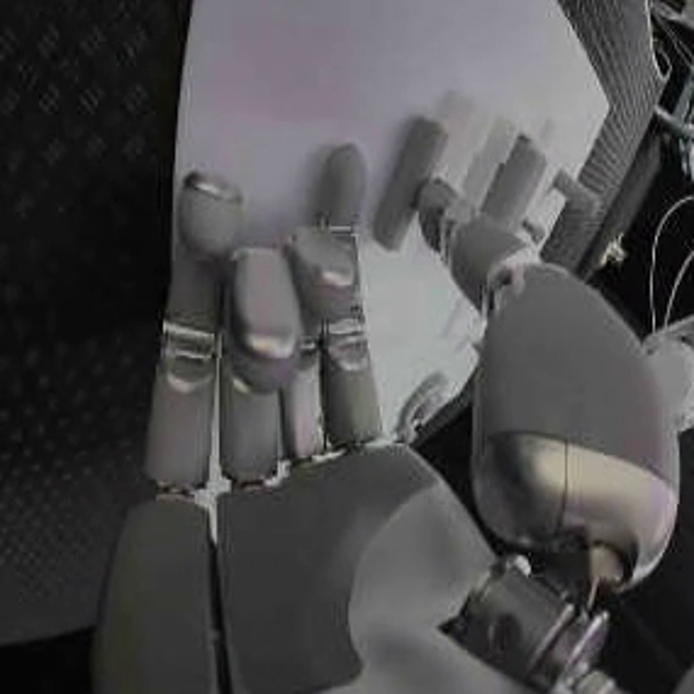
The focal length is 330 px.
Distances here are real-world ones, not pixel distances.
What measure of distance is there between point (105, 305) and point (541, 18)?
0.767 ft

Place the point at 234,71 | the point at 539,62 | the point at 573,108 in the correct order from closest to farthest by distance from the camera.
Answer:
the point at 234,71, the point at 539,62, the point at 573,108

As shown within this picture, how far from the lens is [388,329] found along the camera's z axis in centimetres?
21.4

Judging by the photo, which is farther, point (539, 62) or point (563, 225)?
point (563, 225)

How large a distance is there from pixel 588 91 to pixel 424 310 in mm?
211

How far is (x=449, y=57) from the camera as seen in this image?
0.11 m

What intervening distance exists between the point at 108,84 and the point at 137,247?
45 mm

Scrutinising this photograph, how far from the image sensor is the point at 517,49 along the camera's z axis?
4.81 inches

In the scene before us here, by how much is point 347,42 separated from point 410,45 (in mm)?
28

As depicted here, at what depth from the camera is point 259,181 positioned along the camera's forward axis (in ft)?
0.34

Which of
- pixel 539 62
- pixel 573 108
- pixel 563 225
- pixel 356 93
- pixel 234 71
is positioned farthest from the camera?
pixel 563 225

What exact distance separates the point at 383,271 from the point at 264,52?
0.11 meters

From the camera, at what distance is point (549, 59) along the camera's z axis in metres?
0.14

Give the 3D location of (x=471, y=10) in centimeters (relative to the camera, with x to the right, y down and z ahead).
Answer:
(5.0, -10.9, 9.7)

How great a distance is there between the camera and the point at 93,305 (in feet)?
0.33

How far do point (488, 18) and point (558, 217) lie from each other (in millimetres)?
289

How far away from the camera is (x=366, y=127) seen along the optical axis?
111 millimetres

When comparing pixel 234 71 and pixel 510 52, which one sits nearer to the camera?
pixel 234 71

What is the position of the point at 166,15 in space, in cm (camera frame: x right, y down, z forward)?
(-5.1, -6.6, 6.0)

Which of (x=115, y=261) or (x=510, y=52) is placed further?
(x=510, y=52)

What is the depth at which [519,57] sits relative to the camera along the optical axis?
126 mm

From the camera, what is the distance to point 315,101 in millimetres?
95

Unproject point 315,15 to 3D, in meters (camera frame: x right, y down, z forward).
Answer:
(-0.012, -0.078, 0.076)
